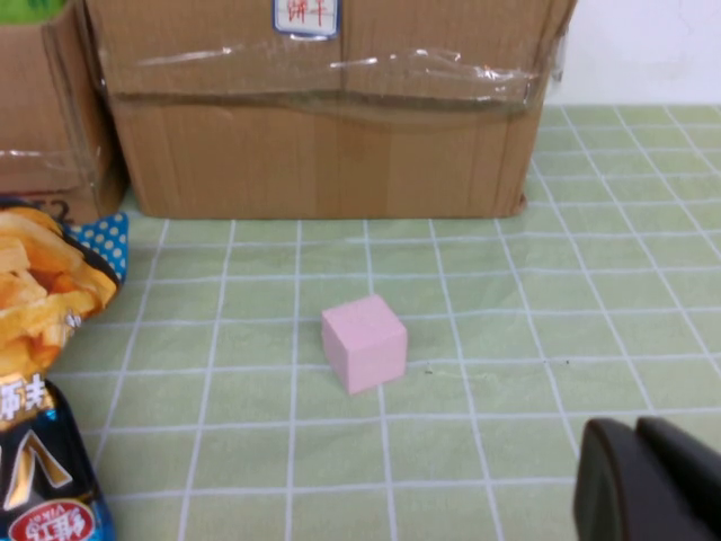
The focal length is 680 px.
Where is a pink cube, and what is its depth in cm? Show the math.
Location: (363, 342)
Opposite edges: (352, 302), (379, 383)
Apparent size = √((379 - 352)² + (383 - 302)²) = 85 px
Real size ≈ 4.8 cm
Distance = focal length · real size / apparent size = 680 · 4.8 / 85 = 38.4 cm
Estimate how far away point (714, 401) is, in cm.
38.7
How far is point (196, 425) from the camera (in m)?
0.367
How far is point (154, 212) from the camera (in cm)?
50.4
